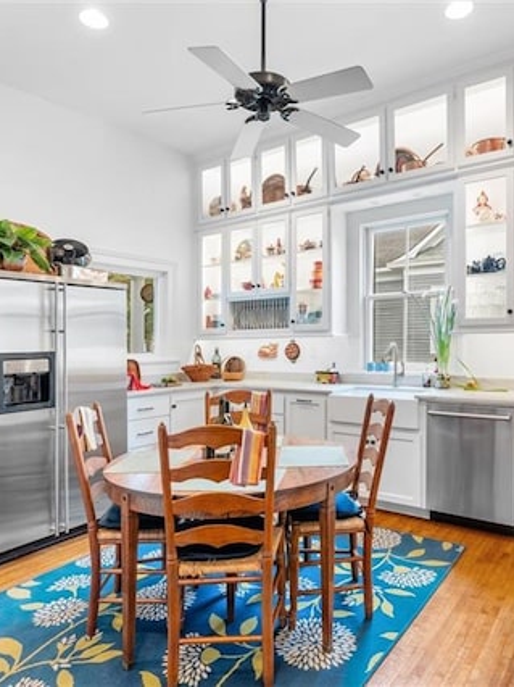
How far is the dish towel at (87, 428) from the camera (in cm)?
231.6
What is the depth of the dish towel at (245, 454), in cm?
178.6
